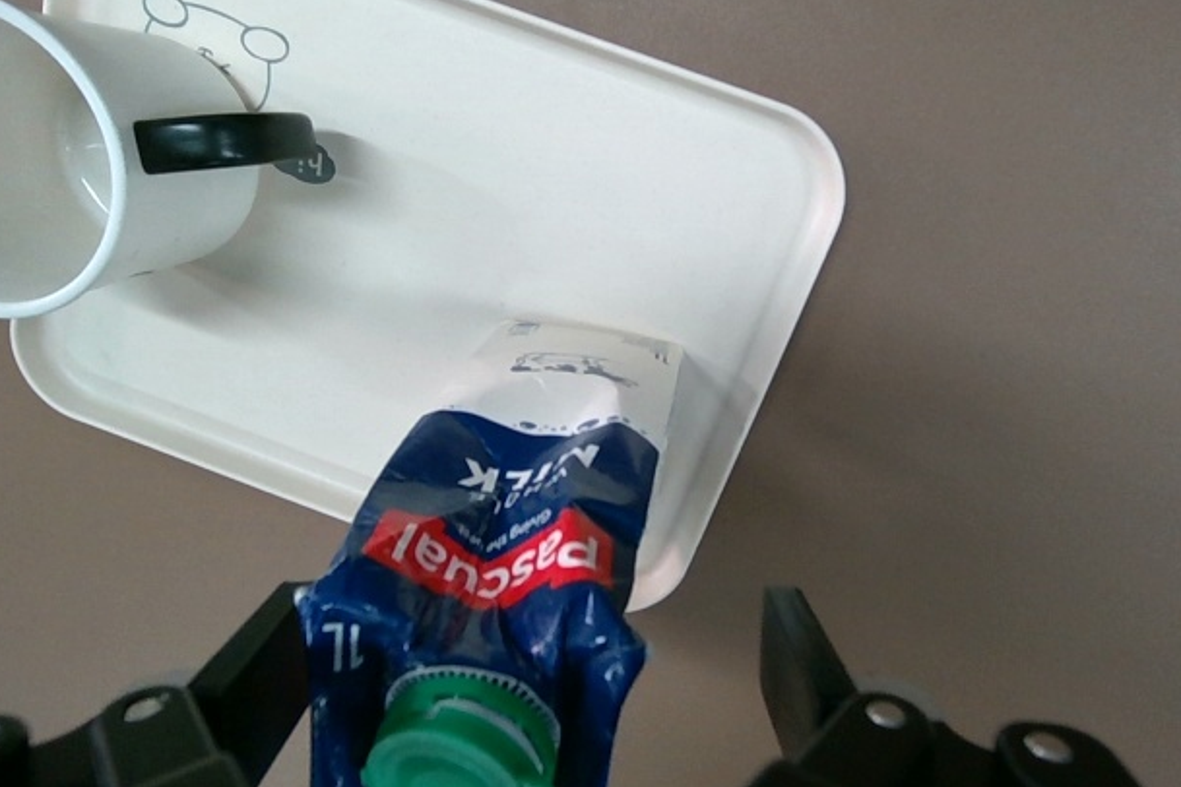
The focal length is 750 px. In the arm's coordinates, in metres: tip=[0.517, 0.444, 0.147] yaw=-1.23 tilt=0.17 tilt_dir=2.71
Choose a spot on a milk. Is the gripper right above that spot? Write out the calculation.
Milk: at (509, 601)
Spot straight below the gripper: (548, 605)
Gap right in the image ≈ -0.003 m
Gap up in the image ≈ 0.015 m
Image right, in the arm's axes = (cos(yaw), sin(yaw)) = (cos(-1.23), sin(-1.23)) = (0.334, -0.942)
Image up, in the arm's axes = (-sin(yaw), cos(yaw)) = (0.942, 0.334)
Move = gap right * image right + gap up * image up = -0.003 * (0.334, -0.942) + 0.015 * (0.942, 0.334) = (0.013, 0.008) m
Goal = tip + move = (0.517, 0.444) + (0.013, 0.008) = (0.530, 0.452) m
Length of the move = sqrt(0.013^2 + 0.008^2) = 0.015 m
Lined up (within 0.02 m)? 0.015 < 0.02, so yes
